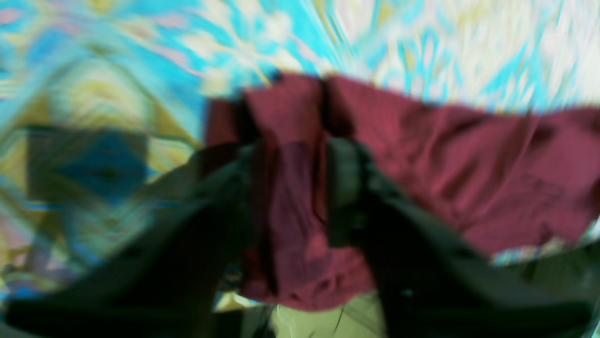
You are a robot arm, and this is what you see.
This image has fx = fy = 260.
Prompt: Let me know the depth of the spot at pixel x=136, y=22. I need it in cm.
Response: 11.2

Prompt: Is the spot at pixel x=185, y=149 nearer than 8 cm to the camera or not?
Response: no

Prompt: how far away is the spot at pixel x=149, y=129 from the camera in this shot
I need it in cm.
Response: 12.3

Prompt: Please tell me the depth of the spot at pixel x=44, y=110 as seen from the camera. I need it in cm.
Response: 10.7

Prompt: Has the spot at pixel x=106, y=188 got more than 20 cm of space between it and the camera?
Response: no

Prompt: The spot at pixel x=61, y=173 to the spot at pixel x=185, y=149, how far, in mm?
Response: 54

